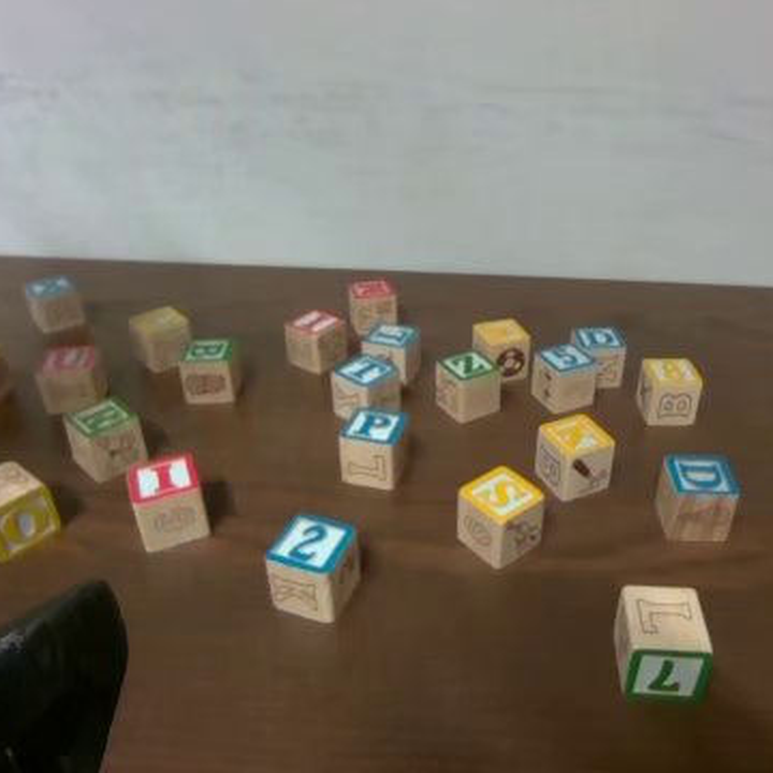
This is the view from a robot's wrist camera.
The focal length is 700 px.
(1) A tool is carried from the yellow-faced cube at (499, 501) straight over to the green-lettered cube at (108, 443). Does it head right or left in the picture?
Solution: left
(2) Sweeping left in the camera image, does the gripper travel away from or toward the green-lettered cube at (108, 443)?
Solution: toward
